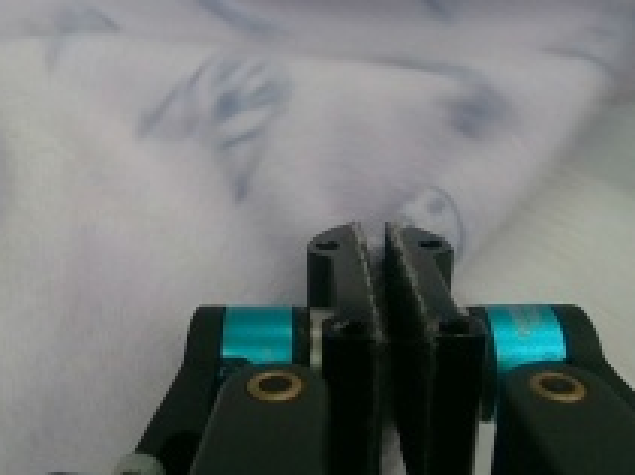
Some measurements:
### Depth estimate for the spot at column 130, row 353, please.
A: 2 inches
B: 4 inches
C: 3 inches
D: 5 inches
B

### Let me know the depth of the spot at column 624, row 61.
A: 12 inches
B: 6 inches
B

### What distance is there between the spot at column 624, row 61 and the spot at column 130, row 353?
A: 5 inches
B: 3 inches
A

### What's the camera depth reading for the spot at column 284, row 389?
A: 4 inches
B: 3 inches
B

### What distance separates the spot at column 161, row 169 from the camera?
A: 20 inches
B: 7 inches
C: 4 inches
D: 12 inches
C

